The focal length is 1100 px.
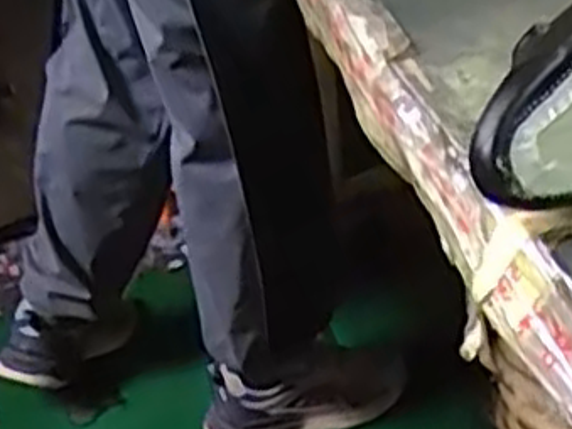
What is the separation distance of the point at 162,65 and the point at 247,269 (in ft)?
0.881

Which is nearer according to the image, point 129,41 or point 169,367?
point 129,41

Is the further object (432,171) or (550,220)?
(432,171)

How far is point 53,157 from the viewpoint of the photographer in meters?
1.423

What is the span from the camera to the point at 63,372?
155.1cm

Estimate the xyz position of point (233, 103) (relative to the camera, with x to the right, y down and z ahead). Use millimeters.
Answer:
(-52, -110, 1120)

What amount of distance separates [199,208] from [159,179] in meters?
0.187

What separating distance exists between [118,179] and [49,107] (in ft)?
0.407

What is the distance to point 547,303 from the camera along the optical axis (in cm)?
59.8

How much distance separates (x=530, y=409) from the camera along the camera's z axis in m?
1.356

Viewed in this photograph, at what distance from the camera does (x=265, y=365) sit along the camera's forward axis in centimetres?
140.3

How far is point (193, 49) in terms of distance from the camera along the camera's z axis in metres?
1.112

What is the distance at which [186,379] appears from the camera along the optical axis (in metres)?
1.593

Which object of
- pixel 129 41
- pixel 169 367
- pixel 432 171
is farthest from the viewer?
pixel 169 367

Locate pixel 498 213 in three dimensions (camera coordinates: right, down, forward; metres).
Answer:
(0.126, 0.000, 0.648)

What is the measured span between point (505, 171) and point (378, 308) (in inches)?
32.68

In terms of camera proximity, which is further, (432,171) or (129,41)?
(129,41)

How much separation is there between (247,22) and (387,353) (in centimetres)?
55.8

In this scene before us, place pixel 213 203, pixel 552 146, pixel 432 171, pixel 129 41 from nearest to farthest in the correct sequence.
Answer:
pixel 552 146 → pixel 432 171 → pixel 213 203 → pixel 129 41

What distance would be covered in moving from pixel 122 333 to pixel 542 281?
106.0 centimetres

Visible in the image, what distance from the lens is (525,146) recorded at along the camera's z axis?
1.955ft

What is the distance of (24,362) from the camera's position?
1.514 meters

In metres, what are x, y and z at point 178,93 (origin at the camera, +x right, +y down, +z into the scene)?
(-0.113, -0.126, 1.176)
